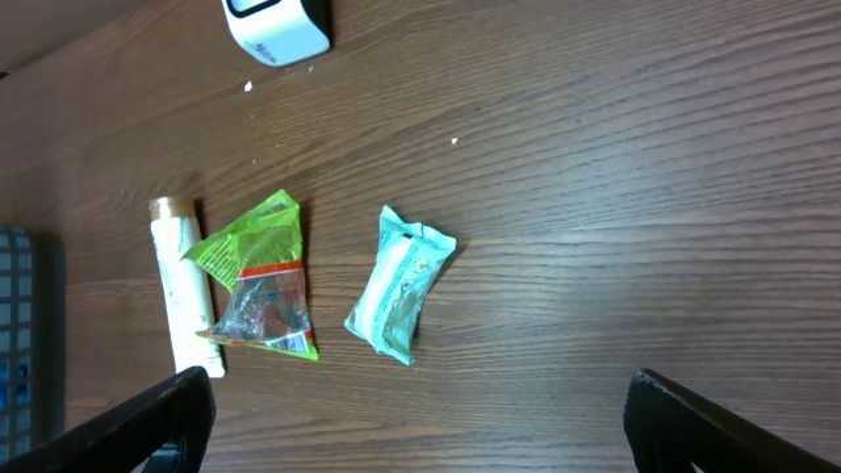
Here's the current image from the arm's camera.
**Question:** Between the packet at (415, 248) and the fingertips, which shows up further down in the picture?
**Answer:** the fingertips

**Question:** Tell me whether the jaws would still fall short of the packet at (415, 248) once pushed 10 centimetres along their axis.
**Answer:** yes

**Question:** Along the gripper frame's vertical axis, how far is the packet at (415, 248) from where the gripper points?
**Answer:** down: 8.7 centimetres

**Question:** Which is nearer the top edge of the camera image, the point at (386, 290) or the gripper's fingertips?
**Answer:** the point at (386, 290)

